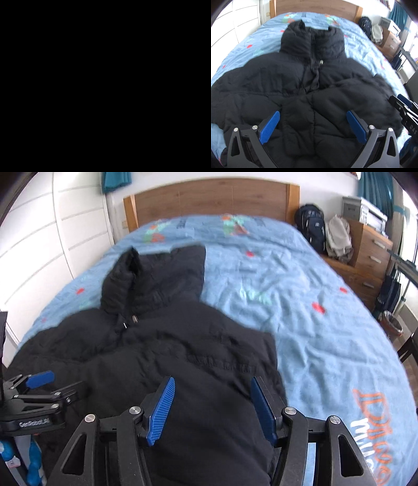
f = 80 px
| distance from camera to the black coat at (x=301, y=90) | 177 millimeters |
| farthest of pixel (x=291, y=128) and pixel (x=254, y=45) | pixel (x=254, y=45) |
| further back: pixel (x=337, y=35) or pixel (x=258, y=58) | pixel (x=337, y=35) |
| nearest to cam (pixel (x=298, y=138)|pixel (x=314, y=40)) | pixel (x=298, y=138) |
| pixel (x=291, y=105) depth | 146 millimeters |
